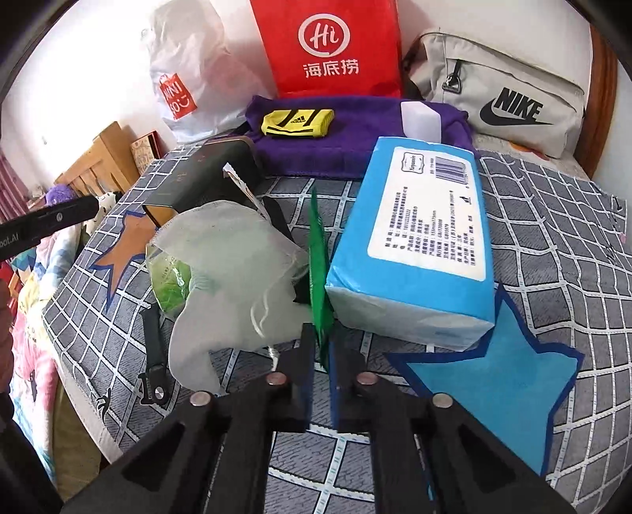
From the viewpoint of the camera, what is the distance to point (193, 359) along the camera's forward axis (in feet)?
0.372

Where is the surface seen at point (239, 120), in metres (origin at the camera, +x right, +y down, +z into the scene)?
(-0.156, -0.282, 0.380)

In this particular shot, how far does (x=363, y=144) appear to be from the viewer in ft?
0.931

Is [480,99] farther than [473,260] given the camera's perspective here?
Yes

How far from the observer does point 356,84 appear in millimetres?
321

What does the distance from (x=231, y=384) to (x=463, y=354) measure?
0.512 ft

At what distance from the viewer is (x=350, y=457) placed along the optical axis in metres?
0.110

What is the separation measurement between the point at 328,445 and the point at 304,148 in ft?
0.871

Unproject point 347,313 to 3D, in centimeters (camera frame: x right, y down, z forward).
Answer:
(1.5, 2.5, 13.7)

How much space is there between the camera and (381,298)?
0.110 meters

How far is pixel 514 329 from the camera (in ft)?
0.429

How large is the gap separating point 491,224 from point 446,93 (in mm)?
258

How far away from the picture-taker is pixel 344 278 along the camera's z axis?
0.386ft

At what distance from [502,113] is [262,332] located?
43.9 centimetres

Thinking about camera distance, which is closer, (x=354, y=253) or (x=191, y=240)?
(x=354, y=253)

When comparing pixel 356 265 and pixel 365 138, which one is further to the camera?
pixel 365 138

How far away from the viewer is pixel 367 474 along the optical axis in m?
0.102

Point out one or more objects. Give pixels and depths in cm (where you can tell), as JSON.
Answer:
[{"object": "blue tissue pack", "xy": [418, 237], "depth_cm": 12.2}, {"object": "white mesh pouch", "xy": [233, 272]}, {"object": "blue star", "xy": [493, 379], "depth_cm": 11.6}, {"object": "green packet", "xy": [318, 260], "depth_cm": 13.5}]
